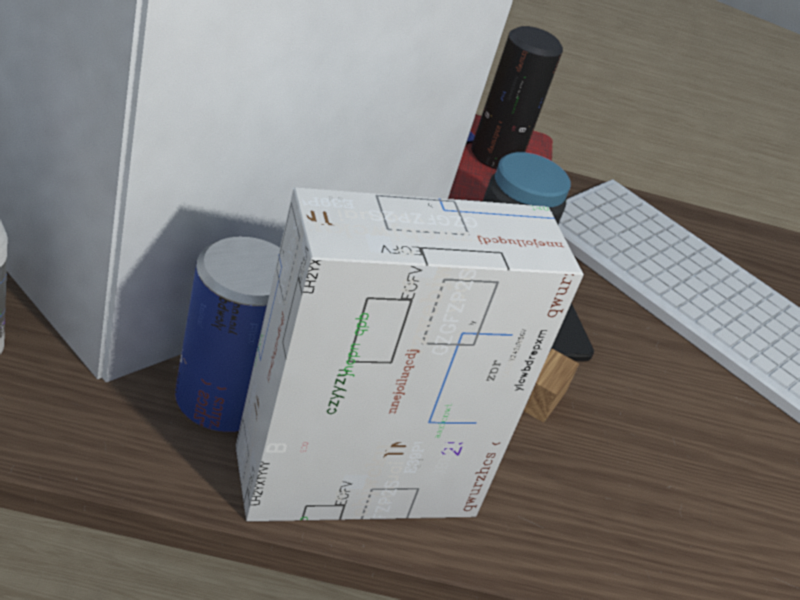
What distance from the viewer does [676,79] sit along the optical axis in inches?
138.16

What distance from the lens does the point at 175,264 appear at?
2.411 ft

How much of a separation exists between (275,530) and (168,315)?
0.550ft

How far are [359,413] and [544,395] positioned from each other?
214mm

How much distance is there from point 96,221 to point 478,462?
28.4 cm

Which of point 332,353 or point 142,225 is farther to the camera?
point 142,225

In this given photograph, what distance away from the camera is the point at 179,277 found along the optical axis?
2.447 feet

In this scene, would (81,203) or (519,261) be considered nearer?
(519,261)

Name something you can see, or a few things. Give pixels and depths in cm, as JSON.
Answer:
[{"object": "block", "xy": [550, 385], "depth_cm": 82.6}, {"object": "box", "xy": [397, 354], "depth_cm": 63.0}]

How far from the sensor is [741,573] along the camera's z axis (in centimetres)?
77.0

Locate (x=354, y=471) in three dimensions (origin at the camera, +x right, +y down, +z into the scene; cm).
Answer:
(-2.8, 10.6, 69.0)

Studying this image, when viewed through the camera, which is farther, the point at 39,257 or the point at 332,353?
the point at 39,257

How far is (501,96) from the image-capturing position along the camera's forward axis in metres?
1.057

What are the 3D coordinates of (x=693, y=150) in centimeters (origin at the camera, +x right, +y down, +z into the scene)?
(83.1, -42.3, 316.4)

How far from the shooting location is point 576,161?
9.680ft

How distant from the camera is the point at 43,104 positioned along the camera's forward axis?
0.702 meters

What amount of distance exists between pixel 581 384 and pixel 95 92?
0.439 meters

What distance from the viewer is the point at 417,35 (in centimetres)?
75.9
